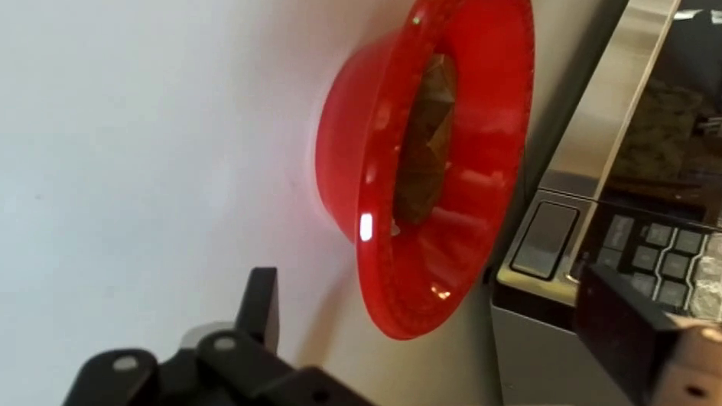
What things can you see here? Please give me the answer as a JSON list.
["red bowl", "brown item inside the bowl", "microwave with a keypad", "white surface", "black gripper fingers"]
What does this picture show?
It shows a sideways view of a glossy red bowl holding something brown, beside a microwave, with the dark fingers of a gripper in the foreground.
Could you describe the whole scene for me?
A shiny red bowl with a wide rim sits on a white surface, with something brown inside it. Next to it is a silver and black microwave with a keypad and a large button. Dark gripper parts reach in from the edge of the view.
What is the depth separation between point (127, 332) and the orange bowl at (479, 148), the farther of the two (centimeters)? A rough figure will do.
12 cm
